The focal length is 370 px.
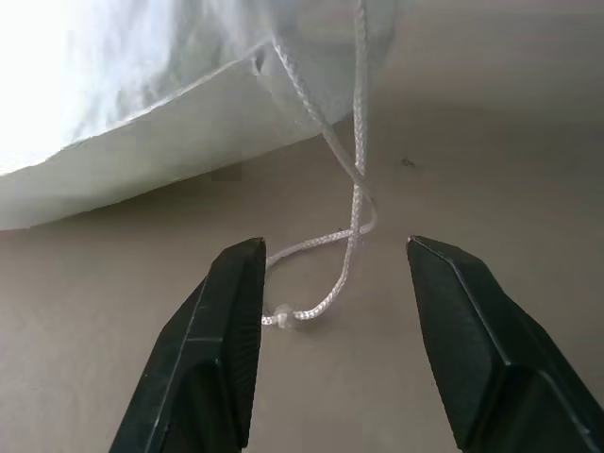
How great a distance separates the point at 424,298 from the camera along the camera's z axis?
92 millimetres

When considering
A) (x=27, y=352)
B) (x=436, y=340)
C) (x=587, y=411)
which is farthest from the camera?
(x=27, y=352)

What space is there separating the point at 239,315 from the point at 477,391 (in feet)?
0.143

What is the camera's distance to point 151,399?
57mm

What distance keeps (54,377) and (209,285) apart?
0.117m

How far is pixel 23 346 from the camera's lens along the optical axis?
15.7cm

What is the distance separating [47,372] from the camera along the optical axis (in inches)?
5.85

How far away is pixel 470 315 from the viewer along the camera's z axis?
0.218 ft

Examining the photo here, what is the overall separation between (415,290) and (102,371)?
0.410ft

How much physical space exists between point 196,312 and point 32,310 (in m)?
0.144

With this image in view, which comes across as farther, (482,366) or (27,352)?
(27,352)

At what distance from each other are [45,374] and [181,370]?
0.127 meters

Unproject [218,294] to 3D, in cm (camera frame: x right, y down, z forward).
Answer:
(-1.6, 1.2, 7.2)

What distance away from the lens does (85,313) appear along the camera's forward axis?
165 millimetres

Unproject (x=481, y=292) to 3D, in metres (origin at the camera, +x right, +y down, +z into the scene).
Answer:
(0.033, 0.011, 0.070)

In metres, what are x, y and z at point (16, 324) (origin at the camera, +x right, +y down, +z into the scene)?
(-0.126, 0.041, 0.164)

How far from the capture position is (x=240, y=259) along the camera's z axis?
8.3 cm

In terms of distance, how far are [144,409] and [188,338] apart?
0.012 metres

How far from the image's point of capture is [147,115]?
0.134 meters

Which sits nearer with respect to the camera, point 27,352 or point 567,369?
point 567,369

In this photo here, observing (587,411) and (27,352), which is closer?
(587,411)

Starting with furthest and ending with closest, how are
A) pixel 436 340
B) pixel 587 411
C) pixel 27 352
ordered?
pixel 27 352, pixel 436 340, pixel 587 411

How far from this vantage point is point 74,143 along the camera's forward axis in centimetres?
14.3
